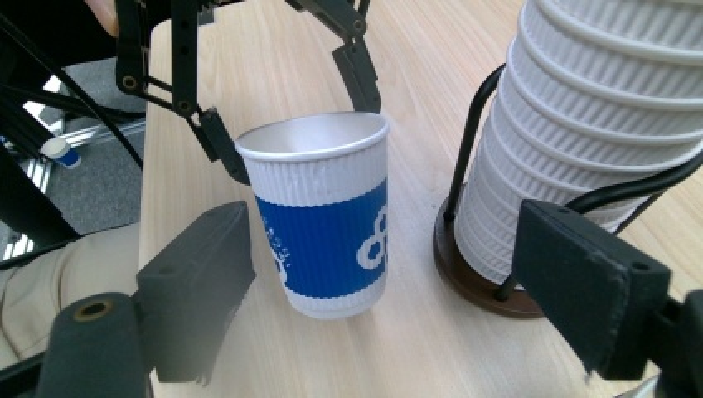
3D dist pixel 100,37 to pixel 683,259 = 1.592 metres.
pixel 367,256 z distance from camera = 0.170 metres.
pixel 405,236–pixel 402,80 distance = 0.178 metres.
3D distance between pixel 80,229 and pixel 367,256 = 1.232 metres.
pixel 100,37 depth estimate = 1.235 metres.
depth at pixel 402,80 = 0.367 metres.
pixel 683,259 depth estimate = 0.243 metres.
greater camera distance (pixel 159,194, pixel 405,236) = Pixel 159,194.
